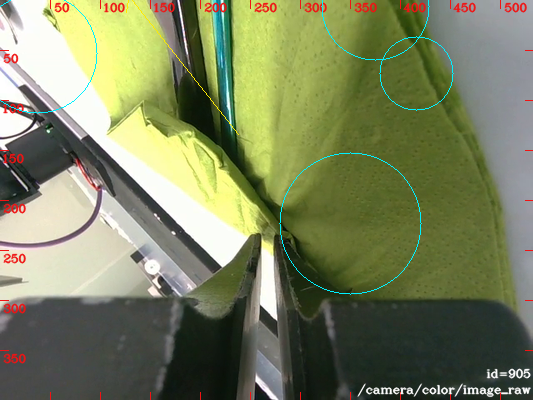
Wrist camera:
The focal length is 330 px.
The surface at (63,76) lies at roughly 280 mm from the camera.
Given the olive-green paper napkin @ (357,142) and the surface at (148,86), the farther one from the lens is the surface at (148,86).
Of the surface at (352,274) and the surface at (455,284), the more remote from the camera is the surface at (352,274).
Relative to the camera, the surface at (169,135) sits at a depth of 128 mm.
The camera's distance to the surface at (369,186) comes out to 87 mm.
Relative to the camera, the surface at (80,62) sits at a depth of 192 mm.
